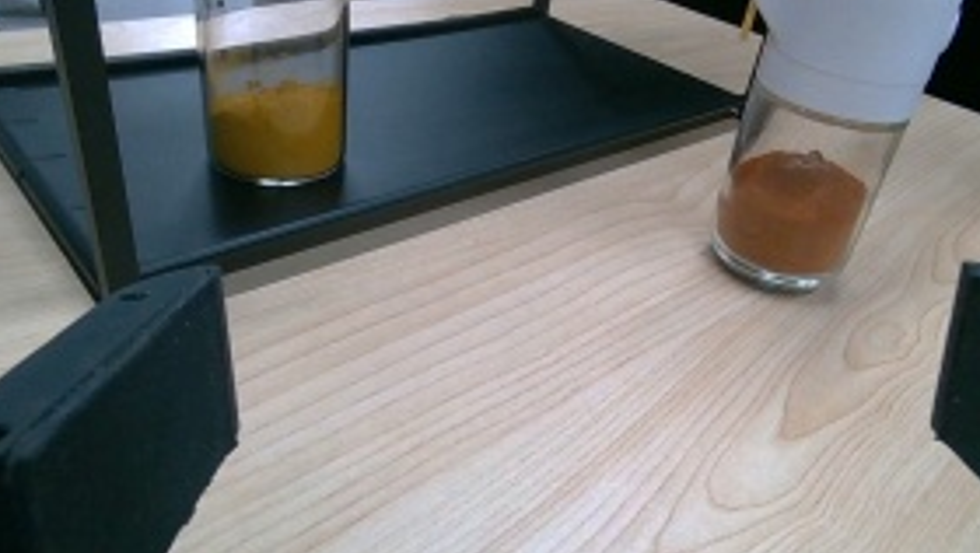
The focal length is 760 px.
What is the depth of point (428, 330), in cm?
31.4
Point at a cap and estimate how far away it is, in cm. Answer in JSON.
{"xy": [859, 12], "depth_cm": 31.4}
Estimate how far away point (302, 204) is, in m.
0.37
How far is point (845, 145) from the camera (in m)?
0.34
